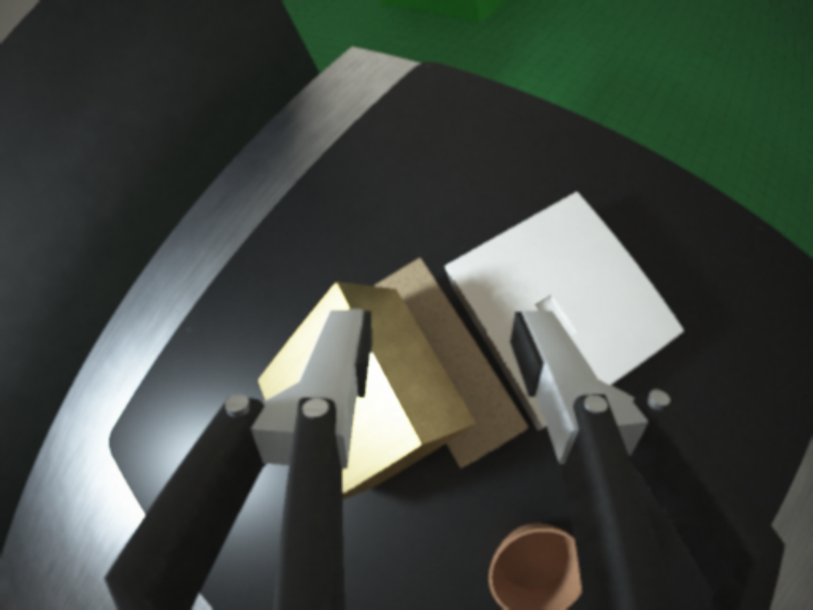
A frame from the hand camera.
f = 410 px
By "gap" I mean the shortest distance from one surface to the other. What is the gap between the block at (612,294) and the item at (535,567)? About 49 mm
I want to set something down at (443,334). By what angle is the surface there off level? About 0 deg
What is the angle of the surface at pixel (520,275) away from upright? About 90 deg
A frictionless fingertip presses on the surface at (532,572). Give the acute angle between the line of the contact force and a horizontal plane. About 90 deg
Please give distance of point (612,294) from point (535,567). About 155 mm
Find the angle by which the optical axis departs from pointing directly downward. About 25 deg
